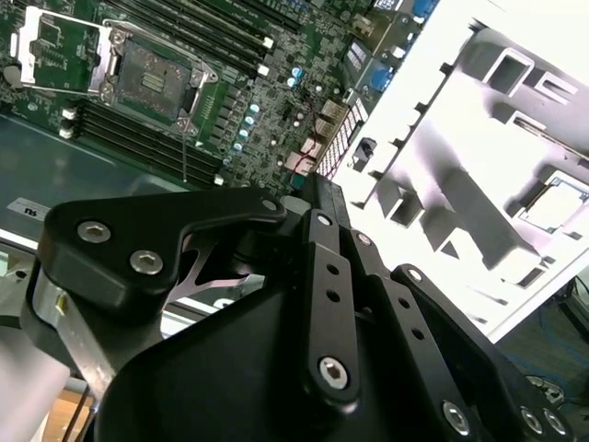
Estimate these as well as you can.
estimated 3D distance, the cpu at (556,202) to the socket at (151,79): 0.417 meters
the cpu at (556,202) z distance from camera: 0.374 meters
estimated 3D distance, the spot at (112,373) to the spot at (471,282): 0.480 meters
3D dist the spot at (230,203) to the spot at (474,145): 0.331 meters
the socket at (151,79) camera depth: 0.324 meters
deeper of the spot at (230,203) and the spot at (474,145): the spot at (474,145)
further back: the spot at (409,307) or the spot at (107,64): the spot at (107,64)
